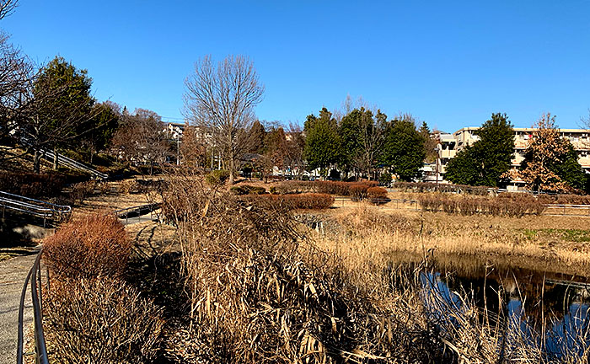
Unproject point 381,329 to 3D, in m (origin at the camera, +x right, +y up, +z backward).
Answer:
(0.97, -1.65, -4.26)

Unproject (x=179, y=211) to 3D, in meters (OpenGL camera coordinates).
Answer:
(-1.94, -0.49, -6.43)

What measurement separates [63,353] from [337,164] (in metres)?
36.8

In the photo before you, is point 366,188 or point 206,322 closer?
point 206,322

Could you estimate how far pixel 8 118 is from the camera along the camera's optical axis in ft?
25.6

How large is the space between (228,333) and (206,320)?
21.6 inches

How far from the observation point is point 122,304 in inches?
179

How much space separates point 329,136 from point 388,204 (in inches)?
610

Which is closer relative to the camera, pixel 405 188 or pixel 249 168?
pixel 405 188

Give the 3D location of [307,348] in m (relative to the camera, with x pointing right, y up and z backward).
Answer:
(0.11, -1.53, -3.51)

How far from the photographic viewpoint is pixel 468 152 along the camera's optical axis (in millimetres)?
31938

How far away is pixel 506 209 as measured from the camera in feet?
66.6

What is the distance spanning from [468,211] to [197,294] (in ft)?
61.9

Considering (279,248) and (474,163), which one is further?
(474,163)

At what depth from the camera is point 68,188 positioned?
788 inches

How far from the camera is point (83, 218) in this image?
8.37 meters

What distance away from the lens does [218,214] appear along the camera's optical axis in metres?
5.11

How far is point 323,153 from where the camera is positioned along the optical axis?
36.9 m

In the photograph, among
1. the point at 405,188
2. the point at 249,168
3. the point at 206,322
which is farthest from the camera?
the point at 249,168

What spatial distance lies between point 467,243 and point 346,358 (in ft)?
43.9

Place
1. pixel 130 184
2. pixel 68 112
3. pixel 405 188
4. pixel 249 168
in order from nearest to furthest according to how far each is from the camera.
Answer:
pixel 68 112
pixel 130 184
pixel 405 188
pixel 249 168

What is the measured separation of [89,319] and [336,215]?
51.1ft

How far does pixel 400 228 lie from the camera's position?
659 inches
